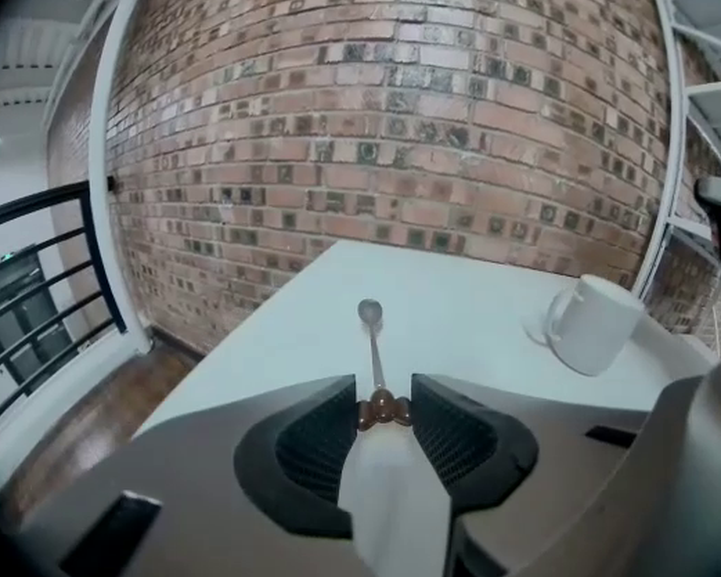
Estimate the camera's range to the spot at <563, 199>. 33.8 cm.
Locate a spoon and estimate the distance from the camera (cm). <372, 324>, 23.2 cm
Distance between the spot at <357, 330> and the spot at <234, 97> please 70.0 cm.
